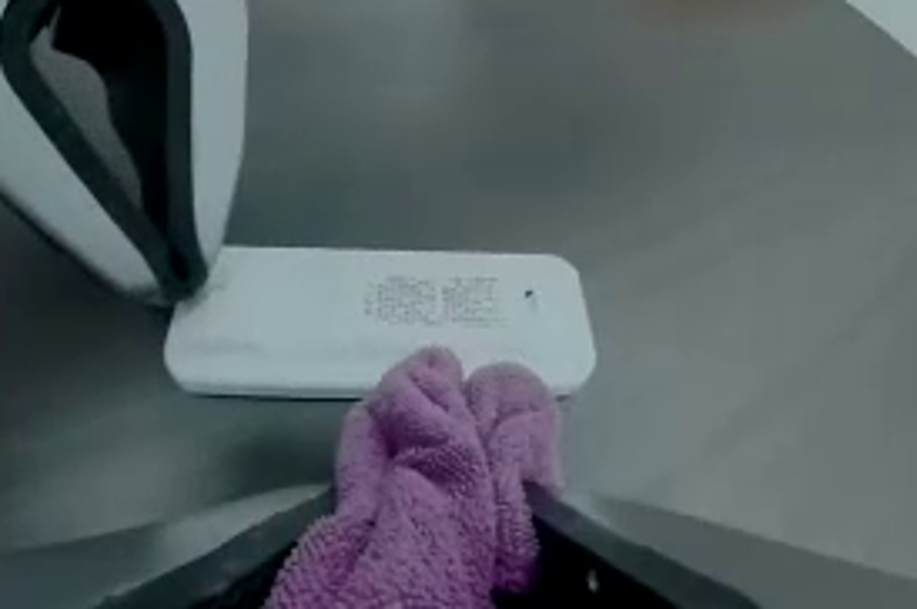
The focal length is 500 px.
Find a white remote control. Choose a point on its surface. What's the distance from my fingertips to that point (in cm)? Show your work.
Where the fingertips would meet: pixel (398, 477), depth ≈ 10.7 cm
White remote control: pixel (286, 322), depth ≈ 14.2 cm
Ahead = object depth − fingertip depth = 14.2 − 10.7 = 3.5 cm
Right of the fingertips ≈ -3.5 cm
Down from the fingertips ≈ -2.9 cm
Total distance = √(ahead² + right² + down²) = √(3.5² + (-3.5)² + (-2.9)²) = 5.7 cm
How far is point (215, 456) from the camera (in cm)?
13.5
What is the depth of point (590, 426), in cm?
15.2
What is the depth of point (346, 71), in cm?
25.1
